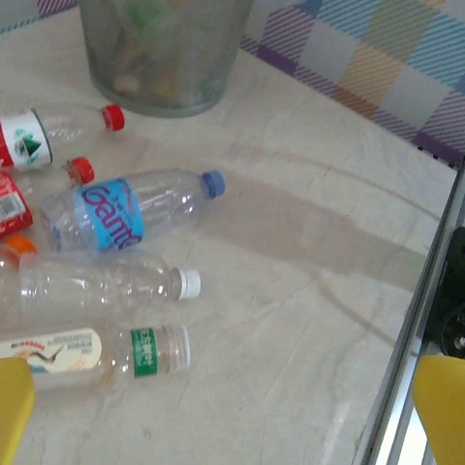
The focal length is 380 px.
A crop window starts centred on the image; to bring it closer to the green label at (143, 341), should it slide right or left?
Left

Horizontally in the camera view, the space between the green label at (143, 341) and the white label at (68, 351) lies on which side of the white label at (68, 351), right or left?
Right

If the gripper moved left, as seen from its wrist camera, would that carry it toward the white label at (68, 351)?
Yes

